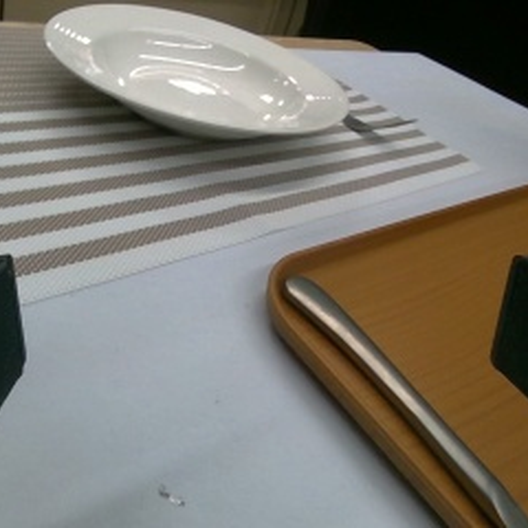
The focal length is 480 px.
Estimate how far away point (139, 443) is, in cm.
15.0
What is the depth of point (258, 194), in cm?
28.2
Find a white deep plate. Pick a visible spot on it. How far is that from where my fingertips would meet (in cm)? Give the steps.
Where the fingertips would meet: pixel (249, 272), depth ≈ 11.2 cm
White deep plate: pixel (194, 69), depth ≈ 39.0 cm
Forward = object depth - fingertip depth = 39.0 - 11.2 = 27.8 cm
Right of the fingertips ≈ -2.0 cm
Down from the fingertips ≈ -16.1 cm
Straight-line distance = √(forward² + right² + down²) = √(27.8² + (-2.0)² + (-16.1)²) = 32.2 cm
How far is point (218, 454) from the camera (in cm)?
15.4
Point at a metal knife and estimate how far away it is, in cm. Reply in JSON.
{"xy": [401, 397], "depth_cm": 17.8}
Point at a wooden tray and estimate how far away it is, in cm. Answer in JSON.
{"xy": [456, 287], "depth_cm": 25.2}
